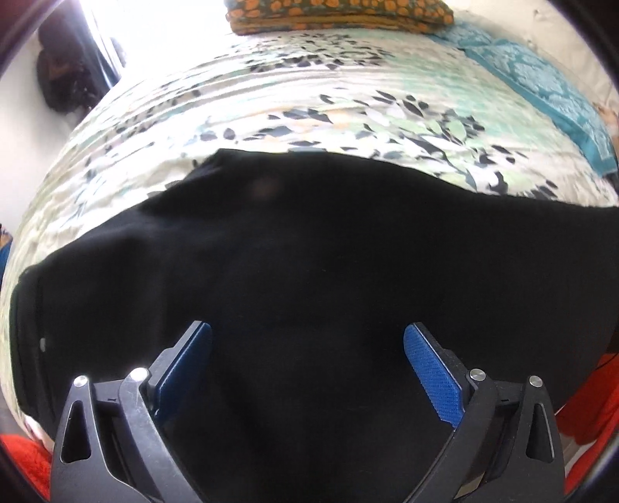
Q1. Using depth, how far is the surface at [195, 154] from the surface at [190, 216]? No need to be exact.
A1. 111 mm

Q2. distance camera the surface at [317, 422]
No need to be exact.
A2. 94 mm

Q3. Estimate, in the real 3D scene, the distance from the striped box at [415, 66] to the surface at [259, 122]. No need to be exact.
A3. no striped box in this image

